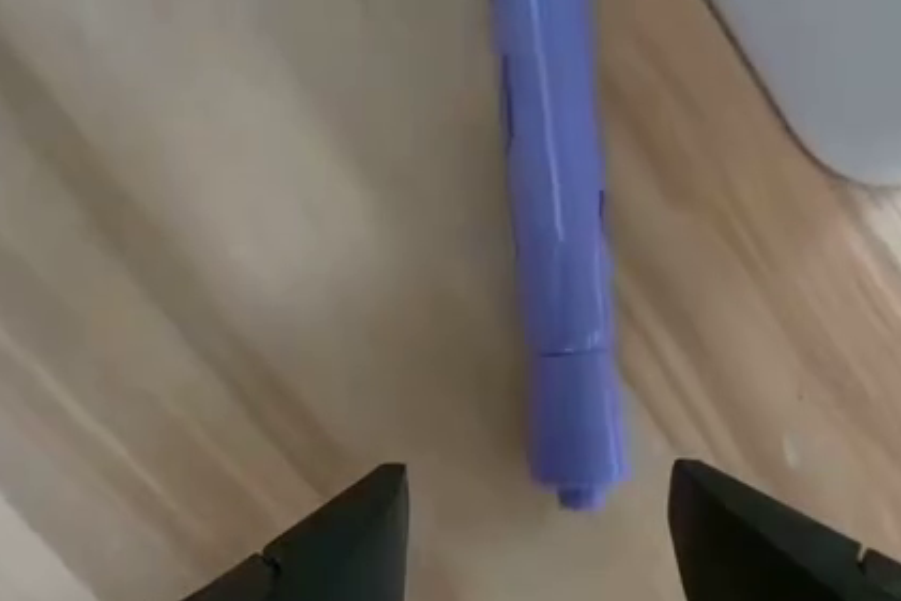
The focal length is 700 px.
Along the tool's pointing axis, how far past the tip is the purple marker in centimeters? 3
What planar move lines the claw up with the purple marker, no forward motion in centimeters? 0 right, 3 up
